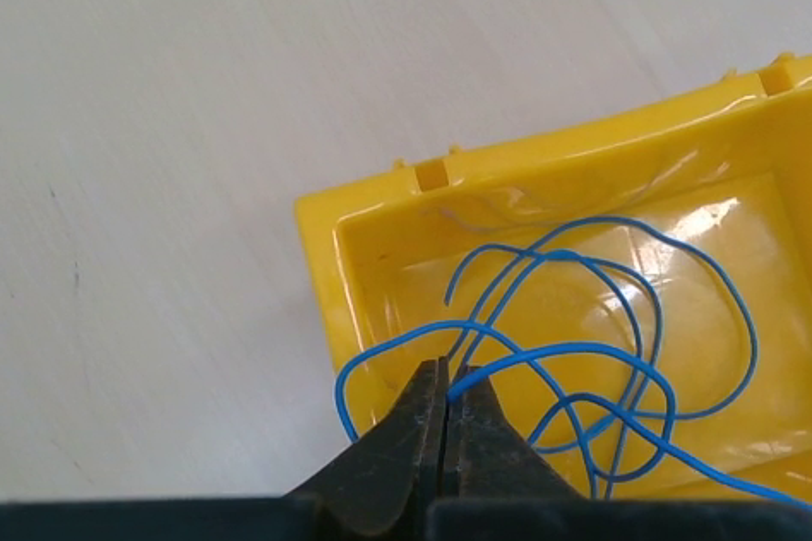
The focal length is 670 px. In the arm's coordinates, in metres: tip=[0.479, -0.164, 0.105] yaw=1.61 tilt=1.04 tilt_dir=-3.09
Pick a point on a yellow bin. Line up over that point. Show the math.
Yellow bin: pixel (768, 168)
Going straight down, the gripper lands at: (470, 385)
Gap right in the image ~ 0.104 m
Gap up in the image ~ 0.073 m
Image right, in the arm's axes = (cos(yaw), sin(yaw)) = (cos(1.61), sin(1.61)) = (-0.039, 0.999)
Image up, in the arm's axes = (-sin(yaw), cos(yaw)) = (-0.999, -0.039)
Move = gap right * image right + gap up * image up = 0.104 * (-0.039, 0.999) + 0.073 * (-0.999, -0.039) = (-0.077, 0.101) m
Goal = tip + move = (0.479, -0.164) + (-0.077, 0.101) = (0.402, -0.063) m
Length of the move = sqrt((-0.077)**2 + 0.101**2) = 0.127 m
Already lined up (within 0.02 m)? 0.127 >= 0.02, so no
